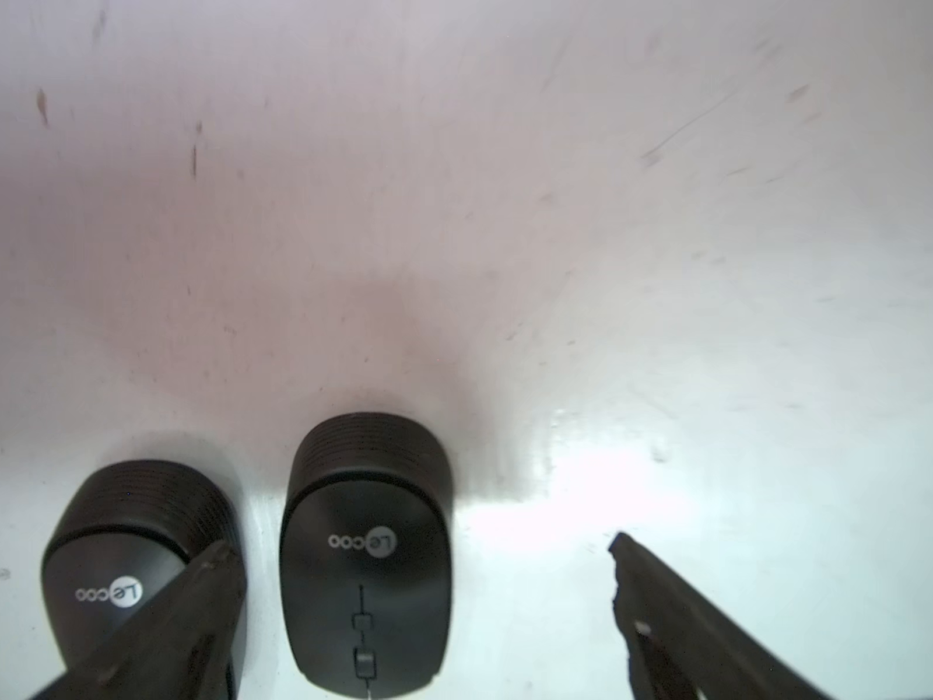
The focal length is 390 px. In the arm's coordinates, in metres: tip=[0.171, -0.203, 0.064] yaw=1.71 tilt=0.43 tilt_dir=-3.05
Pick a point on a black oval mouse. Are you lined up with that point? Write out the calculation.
Black oval mouse: at (365, 563)
Going straight down, the gripper lands at: (420, 513)
Gap right in the image ≈ -0.017 m
Gap up in the image ≈ -0.015 m
Image right, in the arm's axes = (cos(yaw), sin(yaw)) = (cos(1.71), sin(1.71)) = (-0.139, 0.990)
Image up, in the arm's axes = (-sin(yaw), cos(yaw)) = (-0.990, -0.139)
Move = gap right × image right + gap up × image up = -0.017 × (-0.139, 0.990) + (-0.015) × (-0.990, -0.139) = (0.017, -0.015) m
Target = tip + move = (0.171, -0.203) + (0.017, -0.015) = (0.188, -0.218) m
Length of the move = √(0.017² + (-0.015)²) = 0.023 m
Lined up (within 0.02 m)? 0.023 ≥ 0.02, so no
